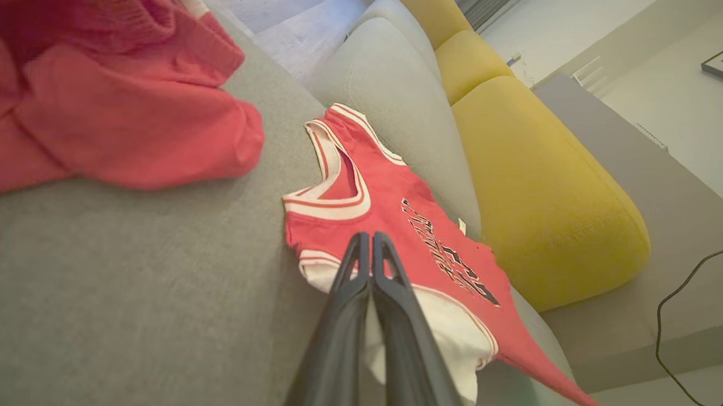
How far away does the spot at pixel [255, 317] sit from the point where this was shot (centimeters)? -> around 18.1 centimeters
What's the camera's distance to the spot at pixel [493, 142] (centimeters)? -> around 112.4 centimeters
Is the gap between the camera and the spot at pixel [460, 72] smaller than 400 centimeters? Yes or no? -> yes
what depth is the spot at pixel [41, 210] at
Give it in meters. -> around 0.136 meters
